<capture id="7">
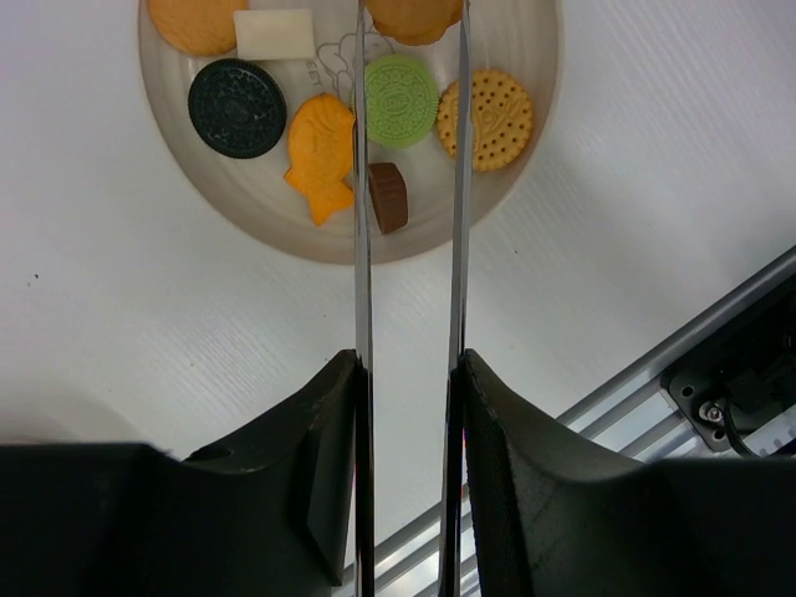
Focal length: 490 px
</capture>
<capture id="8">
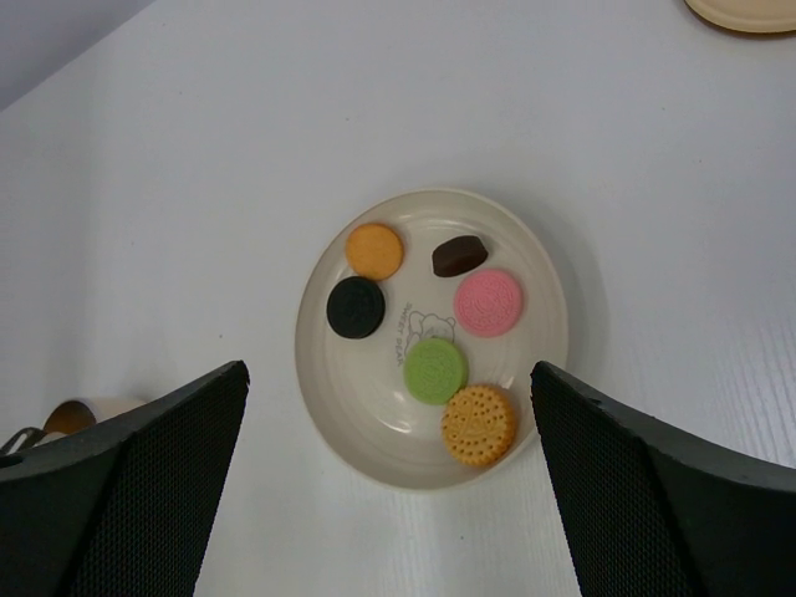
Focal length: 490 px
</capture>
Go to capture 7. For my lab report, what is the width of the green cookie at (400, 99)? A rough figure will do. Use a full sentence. Measured across, the green cookie at (400, 99) comes to 4 centimetres.
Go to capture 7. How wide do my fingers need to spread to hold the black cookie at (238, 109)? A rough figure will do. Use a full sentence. The estimated width of the black cookie at (238, 109) is 5 centimetres.
